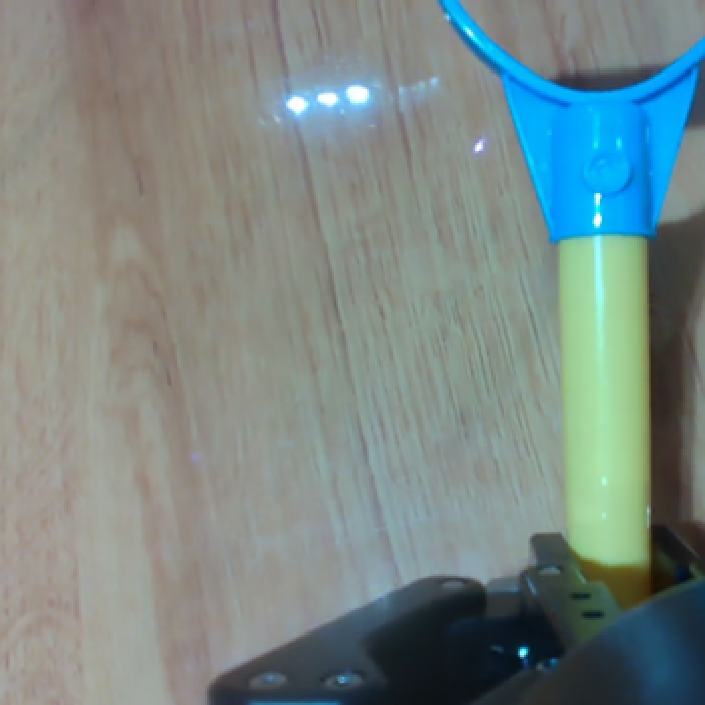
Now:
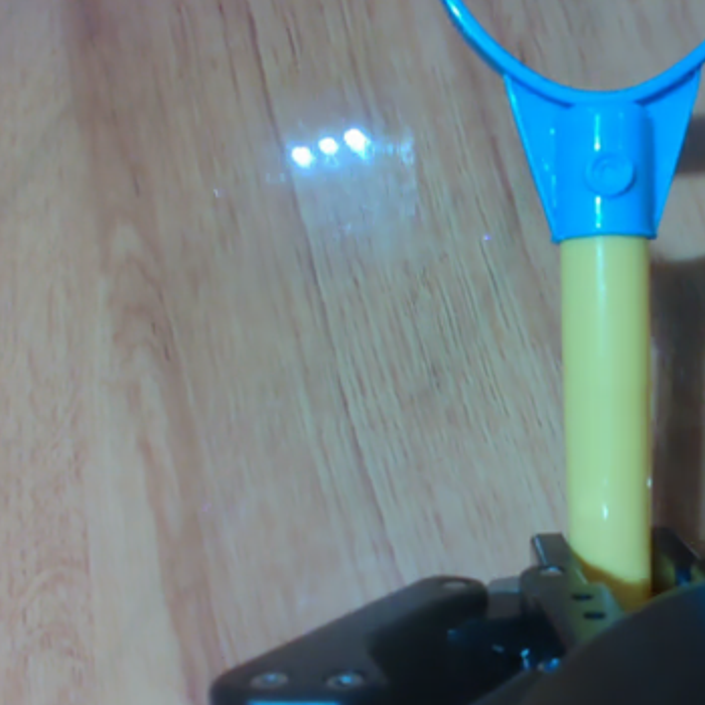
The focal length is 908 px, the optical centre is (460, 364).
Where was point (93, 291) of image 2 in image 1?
[89, 300]
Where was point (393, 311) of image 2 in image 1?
[421, 348]
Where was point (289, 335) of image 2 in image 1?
[304, 367]
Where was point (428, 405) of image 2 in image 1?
[455, 458]
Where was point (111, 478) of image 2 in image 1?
[105, 514]
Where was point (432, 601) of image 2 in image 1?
on the gripper
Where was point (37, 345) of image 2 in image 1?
[25, 357]
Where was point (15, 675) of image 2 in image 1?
out of view
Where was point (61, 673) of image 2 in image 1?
out of view
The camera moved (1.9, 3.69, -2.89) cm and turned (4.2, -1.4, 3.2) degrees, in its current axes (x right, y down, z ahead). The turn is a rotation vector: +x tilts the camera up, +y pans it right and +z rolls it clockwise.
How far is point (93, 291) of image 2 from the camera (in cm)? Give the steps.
Same point in image 1: (89, 300)
Lens distortion: small
Without the rotation = (89, 300) rotated by (-4.2, 1.4, -3.2) degrees = (114, 387)
Parallax in y = 387 - 291 = 96 px
Pixels from centre = 387 - 364 = 23 px
Depth = (focal length * move down - pixels from centre * move ahead) / parallax = (908 * 3.69 - 23 * (-2.89)) / 96 = (3350.52 - (-66.47)) / 96 = 3416.99 / 96 = 35.6 cm
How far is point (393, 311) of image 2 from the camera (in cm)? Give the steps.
Same point in image 1: (421, 348)
Lens distortion: small
Without the rotation = (421, 348) rotated by (-4.2, 1.4, -3.2) degrees = (444, 416)
Parallax in y = 416 - 311 = 105 px
Pixels from centre = 416 - 364 = 52 px
Depth = (focal length * move down - pixels from centre * move ahead) / parallax = (908 * 3.69 - 52 * (-2.89)) / 105 = (3350.52 - (-150.28)) / 105 = 3500.8 / 105 = 33.3 cm
